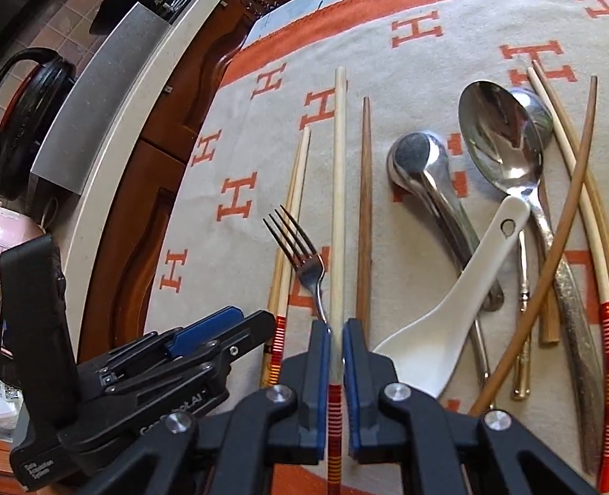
Input: What's the depth to the spot at pixel [391, 56]?
Output: 23.0 centimeters
Input: How far apart are the spot at pixel [279, 54] and the spot at pixel [72, 104] in real space, point to point?
Output: 31.1 centimeters
Input: Guess how far the spot at pixel [121, 424] is from the lens.
Output: 10.1 centimeters
Input: Quick one: depth of the spot at pixel [323, 31]?
Output: 30.6 centimeters
Input: Check the photo: how much farther is the spot at pixel [72, 104] than the spot at pixel [529, 389]?
Output: 24.3 centimeters
Input: So which is further, the spot at pixel [279, 54] or the spot at pixel [418, 370]?
Output: the spot at pixel [279, 54]
